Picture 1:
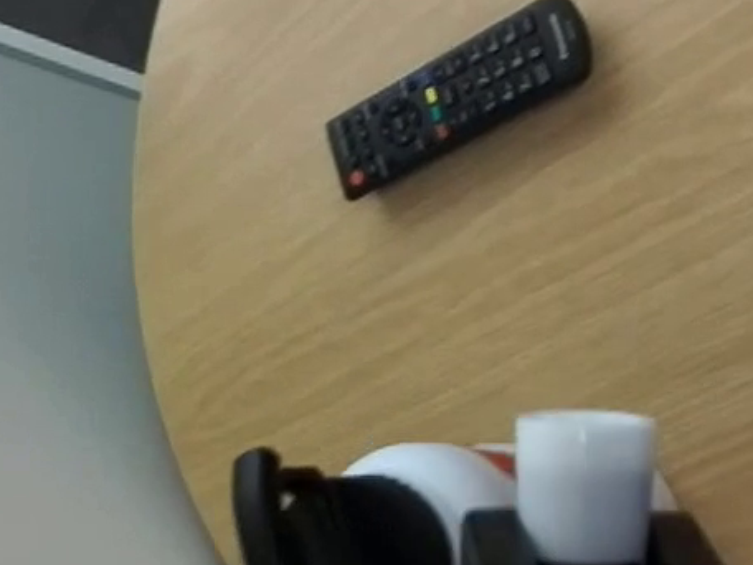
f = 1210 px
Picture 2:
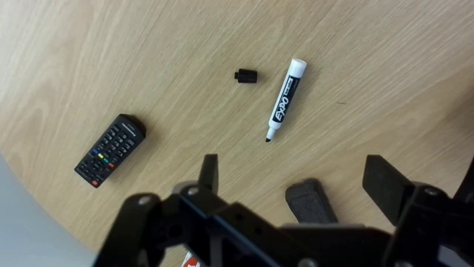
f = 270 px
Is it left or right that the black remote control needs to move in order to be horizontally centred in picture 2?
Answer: right
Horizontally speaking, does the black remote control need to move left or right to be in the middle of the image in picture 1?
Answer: left
